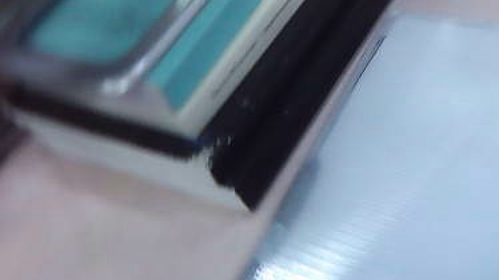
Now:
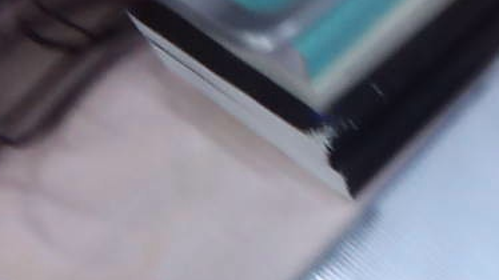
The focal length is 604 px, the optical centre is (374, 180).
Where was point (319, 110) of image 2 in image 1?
[192, 136]
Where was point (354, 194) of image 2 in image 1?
[253, 205]
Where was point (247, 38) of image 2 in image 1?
[101, 86]
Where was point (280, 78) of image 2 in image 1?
[151, 118]
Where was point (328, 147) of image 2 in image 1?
[211, 167]
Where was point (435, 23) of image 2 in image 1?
[288, 31]
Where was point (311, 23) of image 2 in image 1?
[158, 56]
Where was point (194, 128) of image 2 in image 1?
[91, 195]
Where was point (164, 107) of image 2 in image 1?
[59, 185]
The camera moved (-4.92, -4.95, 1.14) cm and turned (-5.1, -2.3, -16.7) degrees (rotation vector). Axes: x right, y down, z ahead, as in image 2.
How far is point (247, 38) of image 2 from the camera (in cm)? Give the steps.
In image 1: (101, 86)
Lens distortion: small
Without the rotation = (101, 86) rotated by (5.1, 2.3, 16.7) degrees = (170, -39)
Disparity in x = 170 - 247 = -77 px
Pixels from centre = 170 - 374 = -204 px
Depth = (focal length * move right - pixels from centre * move ahead) / disparity = (604 * (-4.92) - (-204) * 1.14) / (-77) = (-2971.68 - (-232.56)) / (-77) = -2739.12 / (-77) = 35.6 cm
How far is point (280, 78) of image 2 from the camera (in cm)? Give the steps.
In image 1: (151, 118)
Lens distortion: small
Without the rotation = (151, 118) rotated by (5.1, 2.3, 16.7) degrees = (209, 6)
Disparity in y = 6 - 78 = -72 px
Pixels from centre = 6 - 180 = -174 px
Depth = (focal length * move down - pixels from centre * move ahead) / disparity = (604 * (-4.95) - (-174) * 1.14) / (-72) = (-2989.8 - (-198.36)) / (-72) = -2791.44 / (-72) = 38.8 cm
